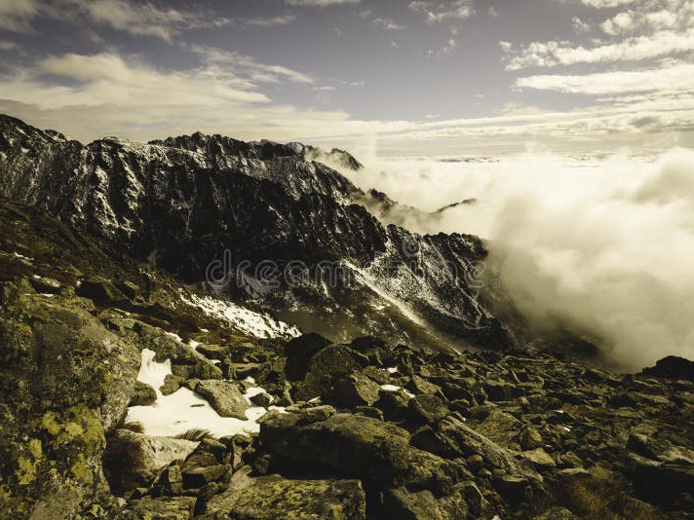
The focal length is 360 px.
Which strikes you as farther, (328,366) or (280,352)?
(280,352)

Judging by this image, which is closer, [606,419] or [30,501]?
[30,501]

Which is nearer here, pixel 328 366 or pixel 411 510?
pixel 411 510

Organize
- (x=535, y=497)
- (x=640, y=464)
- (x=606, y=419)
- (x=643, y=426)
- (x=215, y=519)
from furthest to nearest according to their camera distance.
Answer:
(x=606, y=419) > (x=643, y=426) > (x=640, y=464) > (x=535, y=497) > (x=215, y=519)

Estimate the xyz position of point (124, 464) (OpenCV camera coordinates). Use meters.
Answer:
(-5.56, 5.12, 9.11)

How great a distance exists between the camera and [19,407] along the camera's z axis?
23.9 feet

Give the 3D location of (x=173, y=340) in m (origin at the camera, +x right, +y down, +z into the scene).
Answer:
(-9.00, 4.22, 18.98)

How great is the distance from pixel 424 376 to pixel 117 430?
2035cm

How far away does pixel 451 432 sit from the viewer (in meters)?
13.5

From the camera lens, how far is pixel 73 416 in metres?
8.00

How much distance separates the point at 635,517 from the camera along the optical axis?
36.6 ft

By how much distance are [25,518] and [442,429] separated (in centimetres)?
1183

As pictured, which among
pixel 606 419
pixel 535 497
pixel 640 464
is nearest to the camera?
pixel 535 497

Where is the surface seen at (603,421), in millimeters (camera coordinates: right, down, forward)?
(17210, 10832, 23846)

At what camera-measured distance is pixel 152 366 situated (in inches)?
650

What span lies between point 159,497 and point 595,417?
1099 inches

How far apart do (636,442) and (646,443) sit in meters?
0.38

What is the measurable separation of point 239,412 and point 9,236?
62224 mm

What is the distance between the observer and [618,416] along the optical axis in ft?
81.2

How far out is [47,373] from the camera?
8.08 m

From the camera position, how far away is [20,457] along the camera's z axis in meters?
6.79

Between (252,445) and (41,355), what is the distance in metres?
6.50

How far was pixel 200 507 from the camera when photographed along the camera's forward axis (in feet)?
28.4
